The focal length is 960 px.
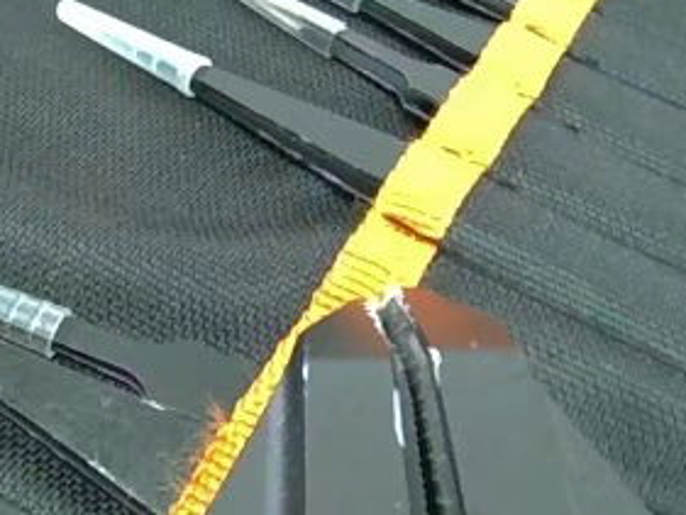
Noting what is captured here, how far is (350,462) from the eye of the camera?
68 mm

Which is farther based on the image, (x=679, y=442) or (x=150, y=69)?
(x=150, y=69)

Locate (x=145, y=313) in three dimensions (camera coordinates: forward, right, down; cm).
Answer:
(11.4, -2.4, 0.7)

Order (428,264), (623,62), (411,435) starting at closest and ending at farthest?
(411,435) → (428,264) → (623,62)

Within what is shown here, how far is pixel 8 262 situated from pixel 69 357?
16 millimetres

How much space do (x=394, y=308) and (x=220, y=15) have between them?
7.6cm

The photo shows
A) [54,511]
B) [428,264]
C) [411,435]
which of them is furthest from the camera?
[428,264]

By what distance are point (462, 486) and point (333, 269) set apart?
0.060m

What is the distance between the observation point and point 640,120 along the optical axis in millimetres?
145

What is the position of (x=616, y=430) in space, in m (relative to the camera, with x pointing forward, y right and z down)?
(0.109, 0.030, 0.019)

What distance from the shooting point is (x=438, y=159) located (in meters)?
0.134

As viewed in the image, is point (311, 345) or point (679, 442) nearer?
point (311, 345)

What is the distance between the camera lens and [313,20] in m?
0.151

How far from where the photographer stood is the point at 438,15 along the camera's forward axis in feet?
0.509

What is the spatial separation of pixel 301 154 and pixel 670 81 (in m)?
0.062

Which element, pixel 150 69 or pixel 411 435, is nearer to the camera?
pixel 411 435

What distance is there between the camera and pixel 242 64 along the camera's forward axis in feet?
0.486

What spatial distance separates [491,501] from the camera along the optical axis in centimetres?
6.5

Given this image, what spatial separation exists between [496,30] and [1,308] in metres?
0.088

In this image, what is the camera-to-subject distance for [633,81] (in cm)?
15.3

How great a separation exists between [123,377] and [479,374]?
0.155ft

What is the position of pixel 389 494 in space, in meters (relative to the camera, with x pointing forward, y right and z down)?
(0.065, 0.003, 0.016)

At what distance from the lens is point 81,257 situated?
0.118 metres
